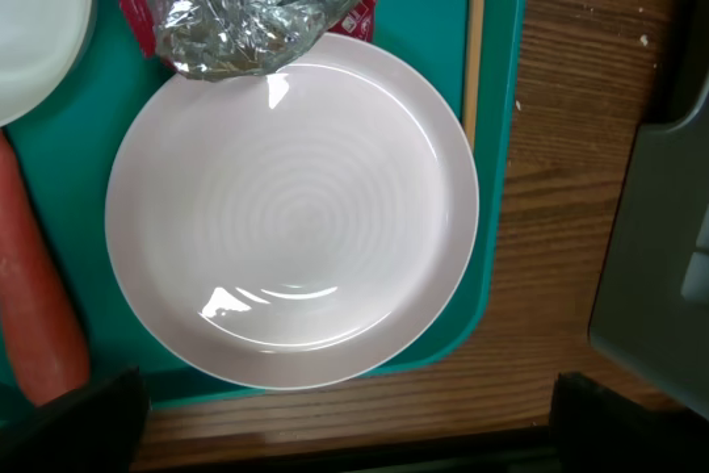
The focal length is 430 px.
If my eyes are on the creased silver foil wrapper and I'm where the camera is, should I glance right or left to spot the orange carrot?
left
Would a block dropped immediately to the image-left of the orange carrot crowd the space between the orange carrot and the creased silver foil wrapper?
no
If the picture loses rows of pixels from its bottom, does the orange carrot outlast the creased silver foil wrapper?
no
